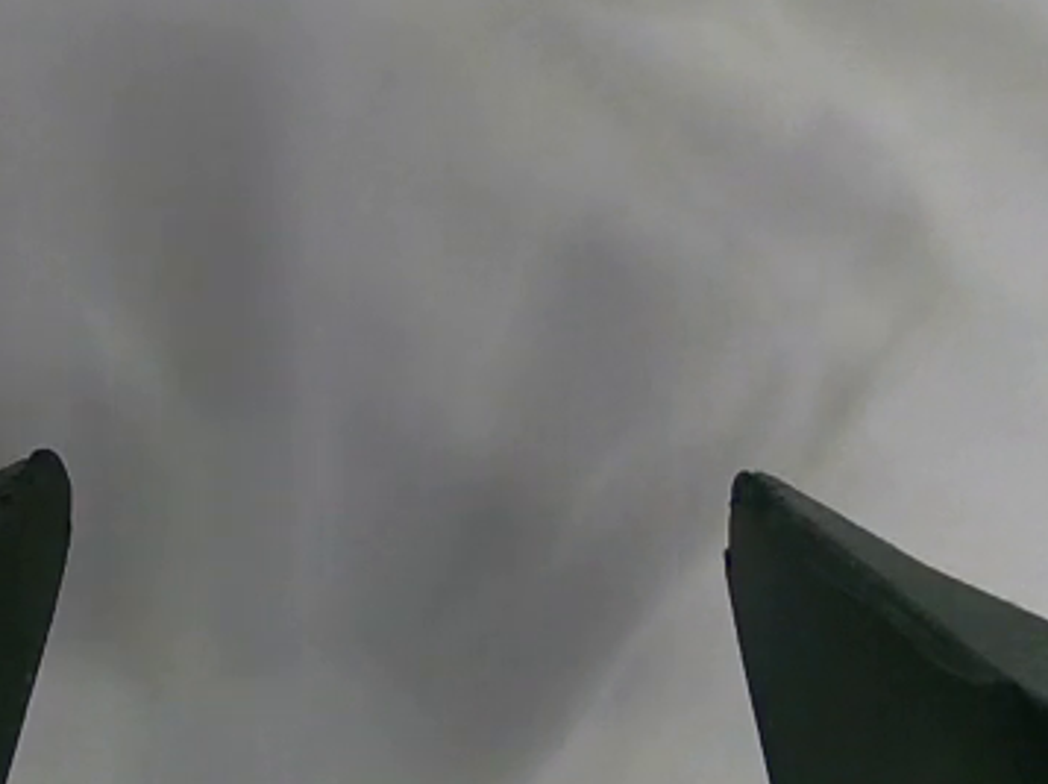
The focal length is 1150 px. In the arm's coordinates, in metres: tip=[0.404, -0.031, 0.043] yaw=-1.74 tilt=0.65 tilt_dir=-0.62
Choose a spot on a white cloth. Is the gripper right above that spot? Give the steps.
White cloth: pixel (432, 107)
Going straight down, the gripper lands at: (339, 415)
Error right in the image ≈ 0.013 m
Error up in the image ≈ 0.046 m
Image right, in the arm's axes = (cos(yaw), sin(yaw)) = (cos(-1.74), sin(-1.74)) = (-0.168, -0.986)
Image up, in the arm's axes = (-sin(yaw), cos(yaw)) = (0.986, -0.168)
Move = error right × image right + error up × image up = 0.013 × (-0.168, -0.986) + 0.046 × (0.986, -0.168) = (0.043, -0.021) m
Target = tip + move = (0.404, -0.031) + (0.043, -0.021) = (0.447, -0.052) m
Length of the move = √(0.043² + (-0.021)²) = 0.048 m
Lined up (within 0.02 m)? 0.048 ≥ 0.02, so no
